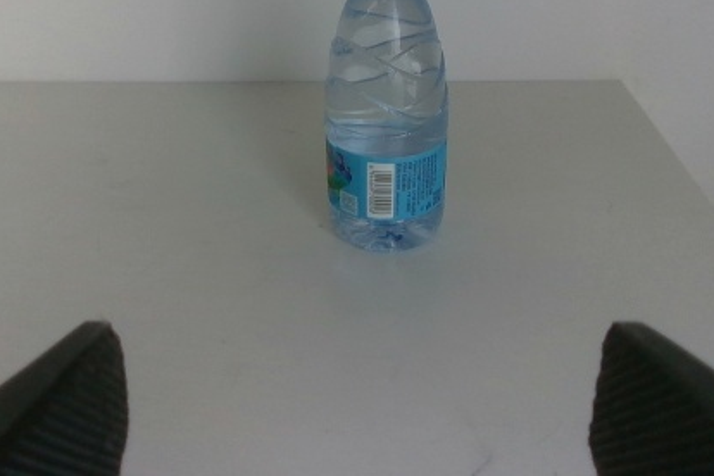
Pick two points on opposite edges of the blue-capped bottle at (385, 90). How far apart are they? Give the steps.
Actual size ≈ 5.8 cm
Edges: (326, 90), (445, 90)
Size in the image = 445 - 326 = 119 px
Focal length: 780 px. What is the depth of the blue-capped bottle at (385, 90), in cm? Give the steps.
Distance from the camera = focal length · actual size / size in the image = 780 · 5.8 / 119 = 38.0 cm
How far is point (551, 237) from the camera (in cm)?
43.1
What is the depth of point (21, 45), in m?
0.633
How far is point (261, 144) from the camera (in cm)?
54.5
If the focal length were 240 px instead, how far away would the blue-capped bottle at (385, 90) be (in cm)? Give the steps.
Distance from the camera = focal length · actual size / size in the image = 240 · 5.8 / 119 = 11.7 cm
